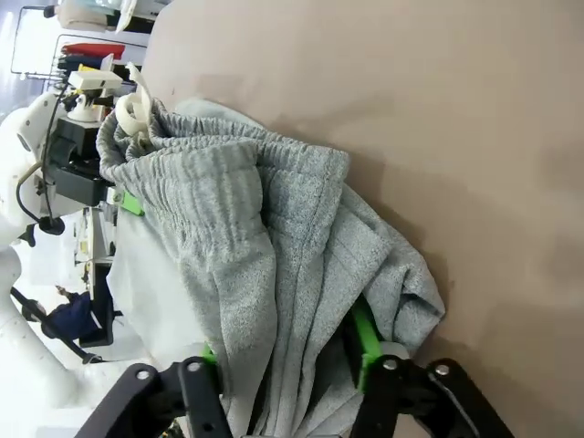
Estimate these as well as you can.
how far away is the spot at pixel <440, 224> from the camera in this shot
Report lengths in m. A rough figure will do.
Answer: 0.12 metres
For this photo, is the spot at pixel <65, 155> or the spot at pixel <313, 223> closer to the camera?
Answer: the spot at pixel <313, 223>
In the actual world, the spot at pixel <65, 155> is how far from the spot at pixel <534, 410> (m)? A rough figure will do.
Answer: 0.45 metres
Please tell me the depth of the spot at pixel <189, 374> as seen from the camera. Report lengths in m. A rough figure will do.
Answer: 0.09 metres
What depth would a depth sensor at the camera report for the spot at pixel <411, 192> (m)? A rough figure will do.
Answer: 0.13 metres
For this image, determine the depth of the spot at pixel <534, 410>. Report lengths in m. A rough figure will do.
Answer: 0.08 metres
